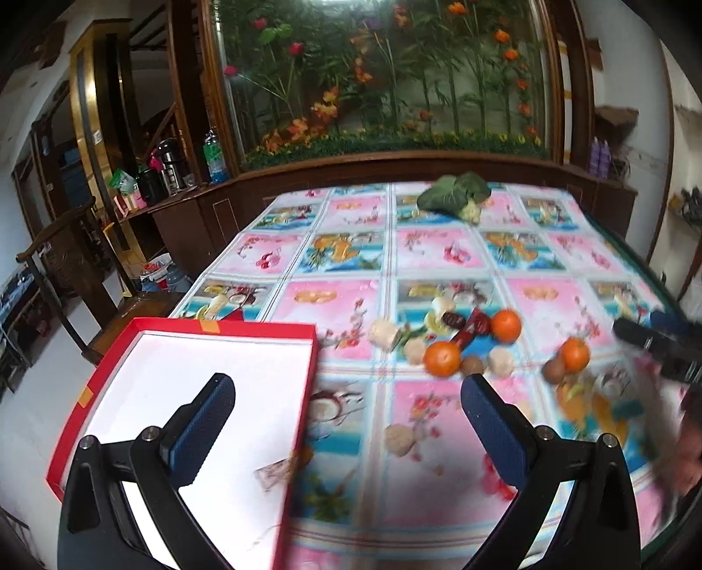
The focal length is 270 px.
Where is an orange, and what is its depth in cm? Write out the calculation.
Location: (442, 358)
Opposite edges: (441, 340), (441, 378)
Apparent size = 378 - 340 = 38 px
Actual size ~ 3.1 cm
Depth = focal length * actual size / apparent size = 270 * 3.1 / 38 = 22.0 cm
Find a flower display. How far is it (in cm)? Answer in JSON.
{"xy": [386, 79], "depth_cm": 97.6}
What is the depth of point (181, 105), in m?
1.010
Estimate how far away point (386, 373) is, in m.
0.231
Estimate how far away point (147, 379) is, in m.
0.229
